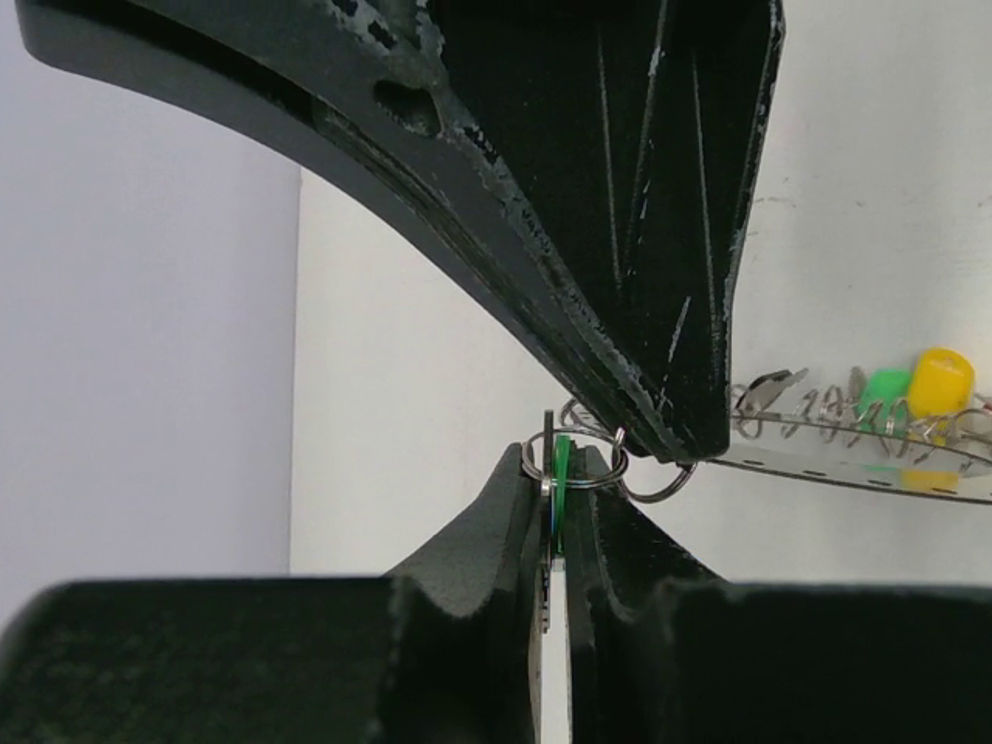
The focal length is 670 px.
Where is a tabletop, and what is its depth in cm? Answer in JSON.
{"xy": [989, 155], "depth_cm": 28.0}
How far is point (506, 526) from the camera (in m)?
0.093
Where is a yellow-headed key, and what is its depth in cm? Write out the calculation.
Position in the image: (940, 382)
Edges: (940, 347), (940, 416)
Size in the image = 416 - 347 = 69 px
Actual size ~ 3.0 cm
Distance from the camera = focal length * actual size / size in the image = 670 * 3.0 / 69 = 29.1 cm
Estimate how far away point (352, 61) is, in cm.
7.4
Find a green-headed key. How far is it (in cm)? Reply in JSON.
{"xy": [560, 473], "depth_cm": 11.8}
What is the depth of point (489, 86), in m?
0.091
